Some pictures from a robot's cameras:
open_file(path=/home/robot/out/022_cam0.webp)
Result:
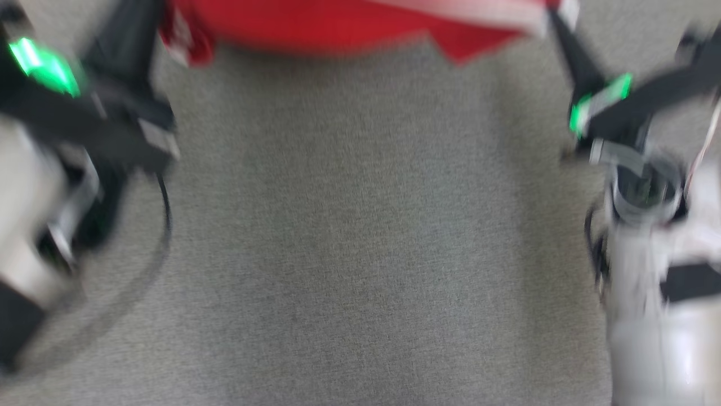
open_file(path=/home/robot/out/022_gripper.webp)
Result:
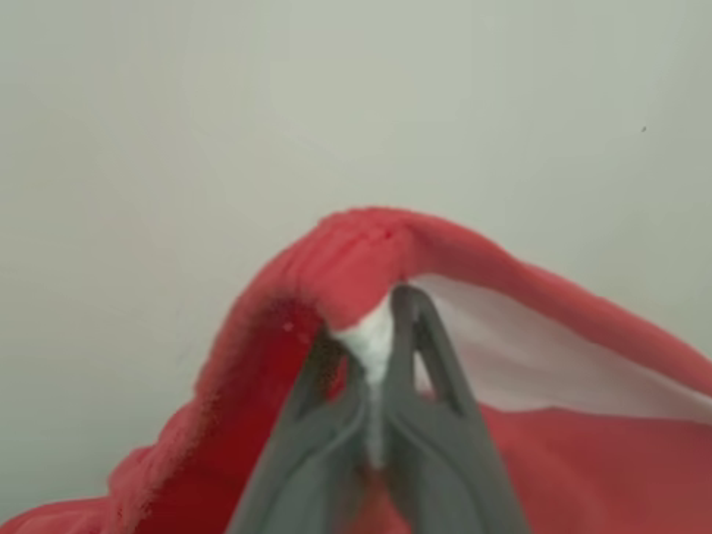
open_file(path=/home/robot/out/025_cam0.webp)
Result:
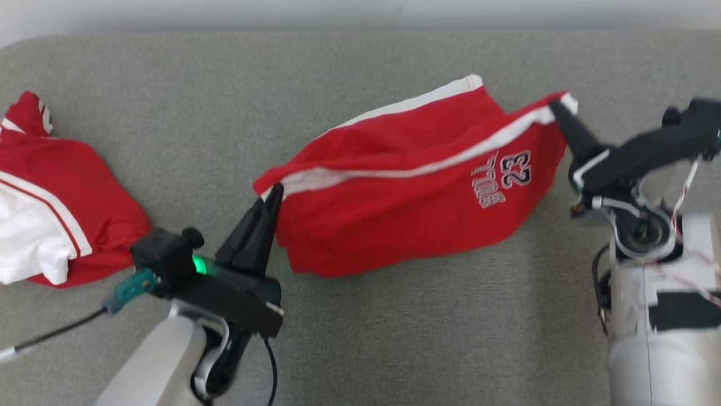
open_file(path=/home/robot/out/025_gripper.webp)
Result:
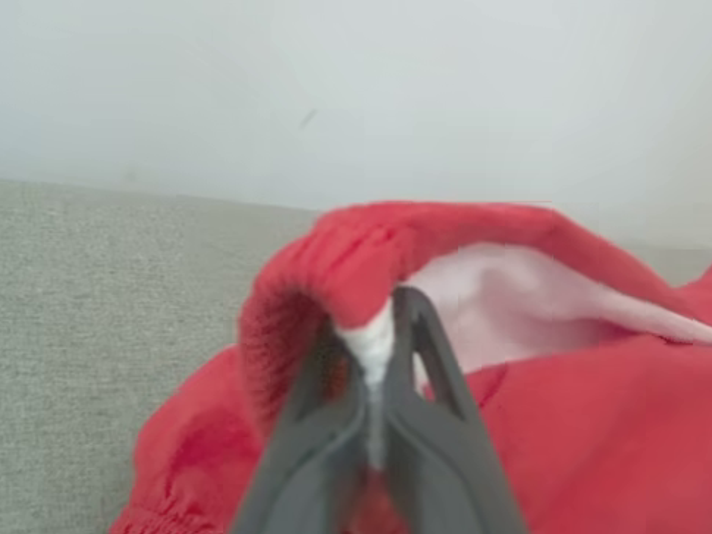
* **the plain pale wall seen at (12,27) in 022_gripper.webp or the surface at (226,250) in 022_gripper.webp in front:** The plain pale wall seen at (12,27) in 022_gripper.webp.
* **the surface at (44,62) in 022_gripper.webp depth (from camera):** 34.6cm.
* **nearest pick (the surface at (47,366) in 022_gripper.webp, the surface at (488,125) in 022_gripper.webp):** The surface at (47,366) in 022_gripper.webp.
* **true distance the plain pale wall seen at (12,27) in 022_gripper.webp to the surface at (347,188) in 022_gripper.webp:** 22.3cm.
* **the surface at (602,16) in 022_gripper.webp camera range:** 54.0cm.
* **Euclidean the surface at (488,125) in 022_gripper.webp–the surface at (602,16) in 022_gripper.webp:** 12.4cm.
